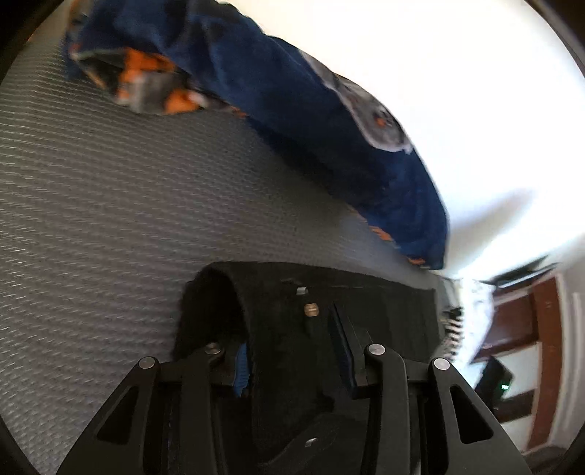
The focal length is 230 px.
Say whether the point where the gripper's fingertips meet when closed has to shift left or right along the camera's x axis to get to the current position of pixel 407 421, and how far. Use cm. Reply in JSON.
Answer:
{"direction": "right", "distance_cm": 3.0}

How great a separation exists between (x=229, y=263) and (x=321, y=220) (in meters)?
0.085

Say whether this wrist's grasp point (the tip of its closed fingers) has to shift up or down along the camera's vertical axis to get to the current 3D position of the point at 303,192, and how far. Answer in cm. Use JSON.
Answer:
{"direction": "up", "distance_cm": 7.1}

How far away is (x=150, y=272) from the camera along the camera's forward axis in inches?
2.84

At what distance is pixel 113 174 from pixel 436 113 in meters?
0.265

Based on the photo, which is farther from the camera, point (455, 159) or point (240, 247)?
point (455, 159)

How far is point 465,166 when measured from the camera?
0.743 ft

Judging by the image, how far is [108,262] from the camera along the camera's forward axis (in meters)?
0.060

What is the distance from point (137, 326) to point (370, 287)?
0.605ft

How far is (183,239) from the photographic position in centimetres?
8.6

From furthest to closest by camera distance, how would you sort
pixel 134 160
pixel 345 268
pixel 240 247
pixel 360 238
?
pixel 360 238
pixel 345 268
pixel 240 247
pixel 134 160

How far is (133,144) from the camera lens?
7.4cm

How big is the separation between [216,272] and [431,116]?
24.2 cm

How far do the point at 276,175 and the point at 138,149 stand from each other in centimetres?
8.6

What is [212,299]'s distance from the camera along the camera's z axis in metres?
0.091

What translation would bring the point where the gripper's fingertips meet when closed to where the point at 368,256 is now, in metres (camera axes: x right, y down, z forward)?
(0.075, -0.023, 0.079)

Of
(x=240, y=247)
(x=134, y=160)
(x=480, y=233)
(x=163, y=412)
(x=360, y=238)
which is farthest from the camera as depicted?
(x=480, y=233)

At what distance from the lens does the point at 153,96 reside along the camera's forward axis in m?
0.078

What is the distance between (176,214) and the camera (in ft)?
0.282

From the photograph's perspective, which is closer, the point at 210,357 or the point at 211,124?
the point at 210,357

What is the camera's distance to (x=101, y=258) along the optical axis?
0.058 m

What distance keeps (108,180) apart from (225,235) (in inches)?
2.37

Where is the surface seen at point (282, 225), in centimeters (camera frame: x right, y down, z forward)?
(-0.6, -1.1, 13.1)

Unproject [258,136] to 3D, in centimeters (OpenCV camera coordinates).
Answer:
(-2.2, -7.1, 13.5)

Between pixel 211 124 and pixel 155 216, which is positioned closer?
pixel 155 216

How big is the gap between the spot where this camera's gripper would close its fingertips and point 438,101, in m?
0.232

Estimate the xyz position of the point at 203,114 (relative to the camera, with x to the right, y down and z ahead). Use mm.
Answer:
(-51, -74, 106)
